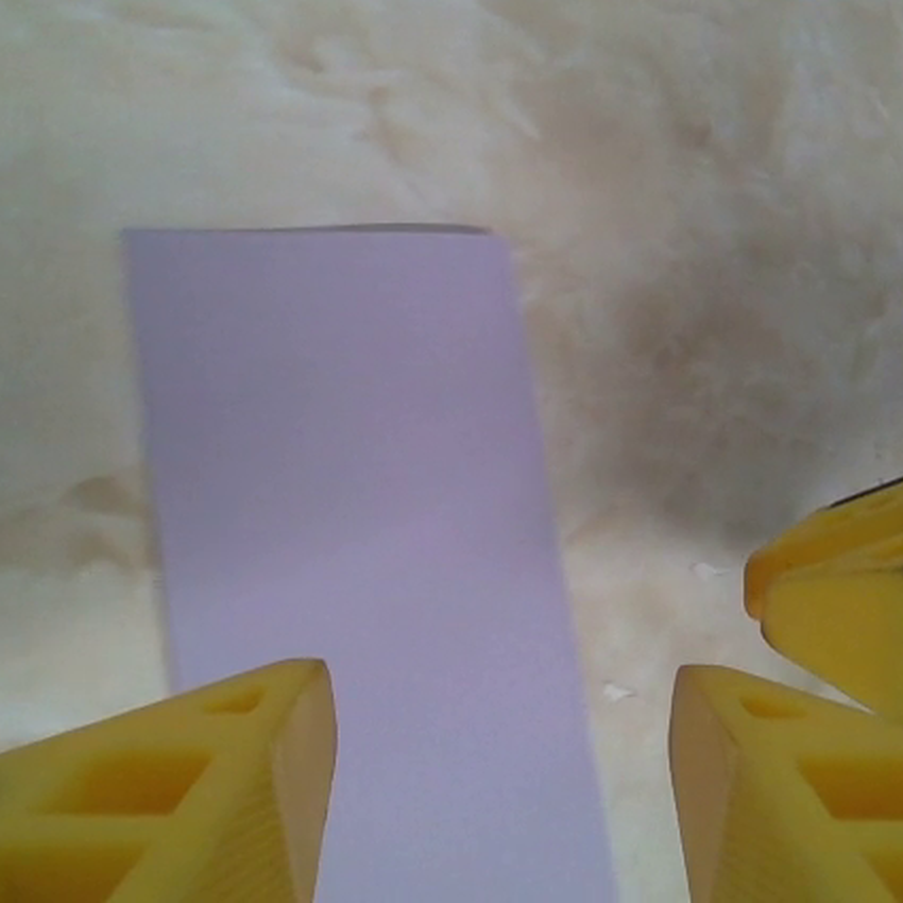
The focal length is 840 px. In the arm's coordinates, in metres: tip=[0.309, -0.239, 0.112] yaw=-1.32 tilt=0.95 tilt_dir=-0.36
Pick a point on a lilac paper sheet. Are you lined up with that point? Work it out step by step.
Lilac paper sheet: at (347, 445)
Going straight down, the gripper lands at: (203, 671)
Error right in the image ≈ 0.028 m
Error up in the image ≈ 0.050 m
Image right, in the arm's axes = (cos(yaw), sin(yaw)) = (cos(-1.32), sin(-1.32)) = (0.248, -0.969)
Image up, in the arm's axes = (-sin(yaw), cos(yaw)) = (0.969, 0.248)
Move = error right × image right + error up × image up = 0.028 × (0.248, -0.969) + 0.050 × (0.969, 0.248) = (0.055, -0.015) m
Goal = tip + move = (0.309, -0.239) + (0.055, -0.015) = (0.364, -0.254) m
Distance to move = √(0.055² + (-0.015)²) = 0.057 m
Lined up (within 0.02 m)? 0.057 ≥ 0.02, so no
